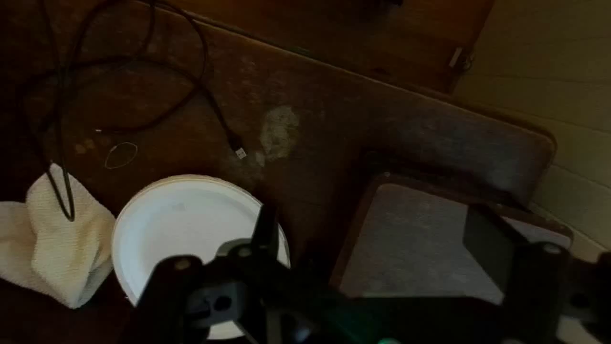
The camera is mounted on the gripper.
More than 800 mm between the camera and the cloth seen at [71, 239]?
No.
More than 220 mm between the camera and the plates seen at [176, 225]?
Yes.
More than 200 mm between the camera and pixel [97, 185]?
Yes.
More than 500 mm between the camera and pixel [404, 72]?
Yes.
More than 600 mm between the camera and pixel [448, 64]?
Yes.
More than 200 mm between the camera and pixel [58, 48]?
Yes.
